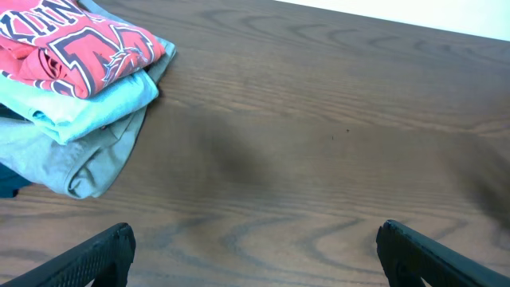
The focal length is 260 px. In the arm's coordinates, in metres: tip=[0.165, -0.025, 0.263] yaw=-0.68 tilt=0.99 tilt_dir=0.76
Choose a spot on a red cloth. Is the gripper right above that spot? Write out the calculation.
Red cloth: at (69, 50)
Going straight down, the gripper lands at: (212, 274)
Offset right in the image ≈ -0.173 m
Offset up in the image ≈ 0.193 m
Image right, in the arm's axes = (cos(yaw), sin(yaw)) = (cos(-0.68), sin(-0.68)) = (0.778, -0.629)
Image up, in the arm's axes = (-sin(yaw), cos(yaw)) = (0.629, 0.778)
Move = offset right · image right + offset up · image up = -0.173 · (0.778, -0.629) + 0.193 · (0.629, 0.778) = (-0.013, 0.259) m
New position = tip + move = (0.165, -0.025) + (-0.013, 0.259) = (0.152, 0.234) m
Distance to move = √((-0.013)² + 0.259²) = 0.259 m
Lined up (within 0.02 m)? 0.259 ≥ 0.02, so no
